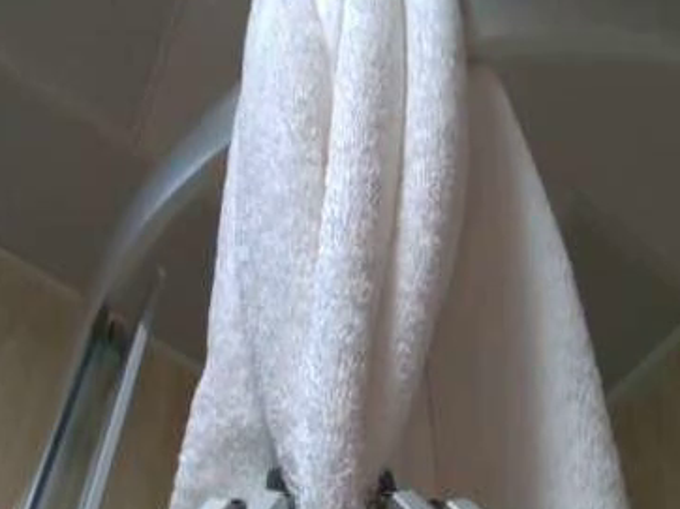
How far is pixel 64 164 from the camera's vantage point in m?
0.935

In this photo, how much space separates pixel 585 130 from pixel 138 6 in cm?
62.7

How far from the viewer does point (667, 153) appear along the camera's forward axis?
0.887 meters

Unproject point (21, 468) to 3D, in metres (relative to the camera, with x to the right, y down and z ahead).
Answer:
(-0.467, 0.235, 0.850)

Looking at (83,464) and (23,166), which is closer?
(83,464)

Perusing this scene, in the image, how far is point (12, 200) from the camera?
0.968 meters

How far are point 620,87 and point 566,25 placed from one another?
466mm

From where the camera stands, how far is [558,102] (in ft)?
2.802

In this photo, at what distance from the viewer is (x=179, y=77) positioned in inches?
34.01

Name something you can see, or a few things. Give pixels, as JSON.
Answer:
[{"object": "towel", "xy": [340, 201]}]

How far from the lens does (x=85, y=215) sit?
0.977 meters

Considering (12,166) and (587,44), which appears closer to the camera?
(587,44)

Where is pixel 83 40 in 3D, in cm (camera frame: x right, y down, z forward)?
(-36.3, -22.6, 84.3)

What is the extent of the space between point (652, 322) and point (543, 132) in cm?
34.6

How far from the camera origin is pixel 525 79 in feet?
2.738

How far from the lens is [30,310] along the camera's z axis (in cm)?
100.0

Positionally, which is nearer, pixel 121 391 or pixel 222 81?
pixel 121 391

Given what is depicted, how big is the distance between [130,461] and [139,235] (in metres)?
0.499
